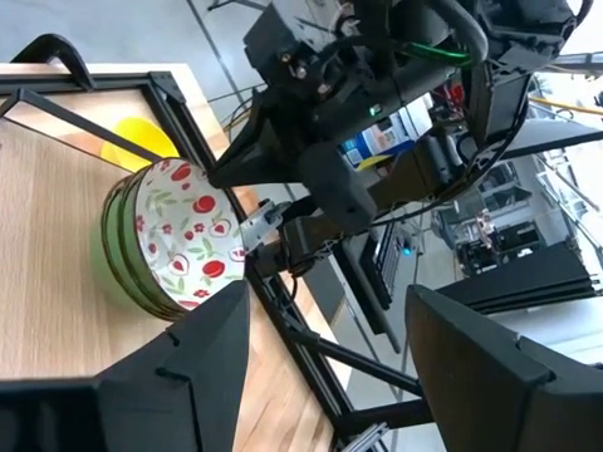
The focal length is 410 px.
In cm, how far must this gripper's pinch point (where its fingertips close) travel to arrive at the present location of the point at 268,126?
21.8

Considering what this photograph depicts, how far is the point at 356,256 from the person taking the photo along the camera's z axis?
1070 millimetres

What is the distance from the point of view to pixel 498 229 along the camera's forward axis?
4503 mm

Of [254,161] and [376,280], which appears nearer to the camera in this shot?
[254,161]

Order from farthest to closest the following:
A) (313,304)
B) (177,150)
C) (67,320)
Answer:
(313,304)
(177,150)
(67,320)

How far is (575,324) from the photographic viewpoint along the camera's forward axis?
12.628 ft

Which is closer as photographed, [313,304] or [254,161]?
[254,161]

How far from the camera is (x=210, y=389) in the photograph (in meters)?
0.069

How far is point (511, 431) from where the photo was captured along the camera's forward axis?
0.207 feet

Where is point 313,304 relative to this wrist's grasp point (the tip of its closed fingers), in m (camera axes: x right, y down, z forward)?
(0.017, 0.155, 0.796)

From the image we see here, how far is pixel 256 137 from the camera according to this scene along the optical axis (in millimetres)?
315

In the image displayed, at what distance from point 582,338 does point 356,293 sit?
3.744 meters

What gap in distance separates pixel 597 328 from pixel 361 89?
4.475 meters

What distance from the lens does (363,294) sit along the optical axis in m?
1.054

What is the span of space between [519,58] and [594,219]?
4.677 meters

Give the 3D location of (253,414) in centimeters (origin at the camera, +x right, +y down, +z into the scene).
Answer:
(-7.6, 29.5, 62.8)

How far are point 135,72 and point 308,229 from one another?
1.281 feet

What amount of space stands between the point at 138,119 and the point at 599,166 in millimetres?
4637

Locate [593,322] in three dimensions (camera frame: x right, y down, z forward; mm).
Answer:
(2712, 895, 3770)

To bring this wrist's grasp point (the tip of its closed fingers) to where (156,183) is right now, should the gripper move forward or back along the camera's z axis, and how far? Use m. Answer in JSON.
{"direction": "forward", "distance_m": 0.195}

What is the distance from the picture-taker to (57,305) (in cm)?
28.1

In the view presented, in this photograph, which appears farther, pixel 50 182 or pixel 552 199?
pixel 552 199

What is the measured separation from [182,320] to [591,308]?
15.456ft

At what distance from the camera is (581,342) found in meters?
3.752

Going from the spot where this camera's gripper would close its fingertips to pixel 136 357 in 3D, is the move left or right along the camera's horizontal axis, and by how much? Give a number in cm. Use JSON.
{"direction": "left", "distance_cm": 3.5}

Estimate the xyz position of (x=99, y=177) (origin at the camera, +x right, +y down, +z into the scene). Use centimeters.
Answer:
(-17.8, -4.3, 35.5)

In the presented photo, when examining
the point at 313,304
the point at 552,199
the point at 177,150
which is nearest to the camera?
the point at 177,150
